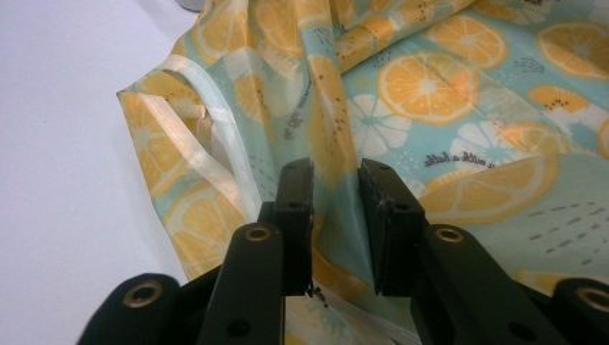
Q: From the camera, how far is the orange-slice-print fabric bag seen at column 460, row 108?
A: Roughly 7 in from the viewpoint.
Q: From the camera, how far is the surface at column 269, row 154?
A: Roughly 4 in from the viewpoint.
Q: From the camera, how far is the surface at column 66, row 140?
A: Roughly 6 in from the viewpoint.
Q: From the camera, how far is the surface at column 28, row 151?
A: Roughly 6 in from the viewpoint.
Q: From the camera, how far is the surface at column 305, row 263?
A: Roughly 3 in from the viewpoint.
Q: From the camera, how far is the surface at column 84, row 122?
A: Roughly 7 in from the viewpoint.
